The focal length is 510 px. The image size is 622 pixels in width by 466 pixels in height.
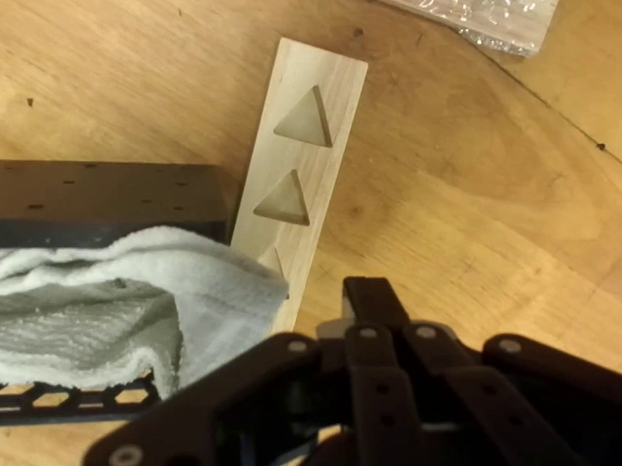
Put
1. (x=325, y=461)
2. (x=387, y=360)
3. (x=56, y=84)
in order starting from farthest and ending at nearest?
(x=56, y=84) > (x=387, y=360) > (x=325, y=461)

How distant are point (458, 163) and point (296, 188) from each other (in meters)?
0.109

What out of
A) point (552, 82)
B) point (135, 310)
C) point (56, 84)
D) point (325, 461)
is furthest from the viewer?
point (552, 82)

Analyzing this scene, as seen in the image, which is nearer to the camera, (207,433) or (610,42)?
(207,433)

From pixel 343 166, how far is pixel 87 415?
0.201 meters

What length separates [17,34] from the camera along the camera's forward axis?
261mm

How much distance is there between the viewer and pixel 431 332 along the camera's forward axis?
129 mm

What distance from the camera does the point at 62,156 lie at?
0.281 meters

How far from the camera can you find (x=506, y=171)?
13.49 inches

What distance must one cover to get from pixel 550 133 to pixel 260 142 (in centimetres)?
19.0

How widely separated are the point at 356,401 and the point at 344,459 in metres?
0.011

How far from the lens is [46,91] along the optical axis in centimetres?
27.1

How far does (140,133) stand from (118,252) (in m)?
0.135

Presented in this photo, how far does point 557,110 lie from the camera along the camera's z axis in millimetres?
338

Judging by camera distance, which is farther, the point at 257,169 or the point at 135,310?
the point at 257,169

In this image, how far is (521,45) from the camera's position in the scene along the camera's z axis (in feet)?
1.003

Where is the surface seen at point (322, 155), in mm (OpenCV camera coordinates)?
(6, -45, 300)

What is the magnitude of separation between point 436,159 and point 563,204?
0.324ft

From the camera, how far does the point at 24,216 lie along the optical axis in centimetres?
16.9

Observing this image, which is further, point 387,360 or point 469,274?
point 469,274

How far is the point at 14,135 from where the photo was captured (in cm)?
27.3

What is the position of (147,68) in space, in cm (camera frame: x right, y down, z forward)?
(-9.1, -9.1, 27.9)

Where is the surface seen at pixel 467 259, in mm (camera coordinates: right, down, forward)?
(106, 18, 356)
